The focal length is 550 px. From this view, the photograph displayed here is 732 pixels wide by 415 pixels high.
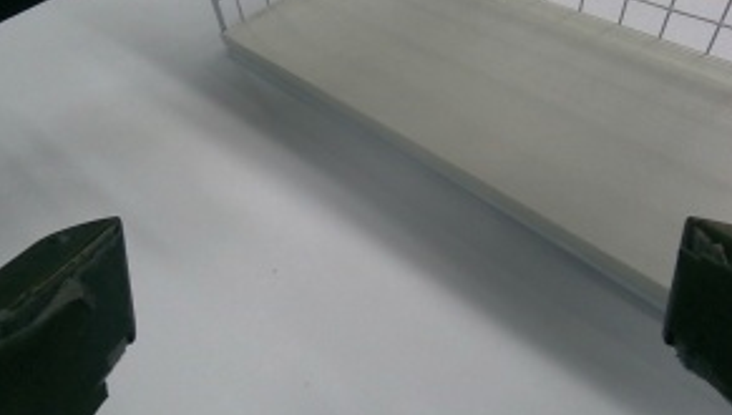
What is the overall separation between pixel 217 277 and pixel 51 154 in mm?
158

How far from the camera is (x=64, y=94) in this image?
0.372 metres

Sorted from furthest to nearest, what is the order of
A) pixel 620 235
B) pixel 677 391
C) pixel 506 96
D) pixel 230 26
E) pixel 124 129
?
pixel 230 26 → pixel 124 129 → pixel 506 96 → pixel 620 235 → pixel 677 391

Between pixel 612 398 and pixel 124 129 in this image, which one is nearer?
pixel 612 398

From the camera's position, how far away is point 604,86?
11.60 inches

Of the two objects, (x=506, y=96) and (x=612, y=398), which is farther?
(x=506, y=96)

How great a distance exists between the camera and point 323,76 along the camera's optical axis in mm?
327

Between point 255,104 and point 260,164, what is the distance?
5.4cm

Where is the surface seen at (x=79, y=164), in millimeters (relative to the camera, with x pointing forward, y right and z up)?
(324, -173, 26)

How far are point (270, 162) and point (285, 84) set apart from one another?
68 millimetres

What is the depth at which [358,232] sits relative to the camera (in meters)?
0.269

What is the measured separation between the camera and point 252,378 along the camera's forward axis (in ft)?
0.746

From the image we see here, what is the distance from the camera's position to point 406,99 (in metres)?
0.306

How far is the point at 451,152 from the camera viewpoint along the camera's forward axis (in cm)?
27.6

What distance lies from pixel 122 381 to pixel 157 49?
0.835 feet

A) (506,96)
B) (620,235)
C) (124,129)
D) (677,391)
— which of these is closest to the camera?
(677,391)

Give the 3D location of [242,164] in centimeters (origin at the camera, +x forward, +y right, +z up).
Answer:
(30.8, -7.0, 2.4)

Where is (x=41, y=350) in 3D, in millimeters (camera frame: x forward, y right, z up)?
(63, -38, -17)

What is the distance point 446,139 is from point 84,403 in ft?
0.765

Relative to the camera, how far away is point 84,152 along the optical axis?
12.98 inches

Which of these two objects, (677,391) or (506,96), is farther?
(506,96)

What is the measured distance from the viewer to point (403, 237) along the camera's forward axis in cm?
26.4

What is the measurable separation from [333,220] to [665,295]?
149 millimetres
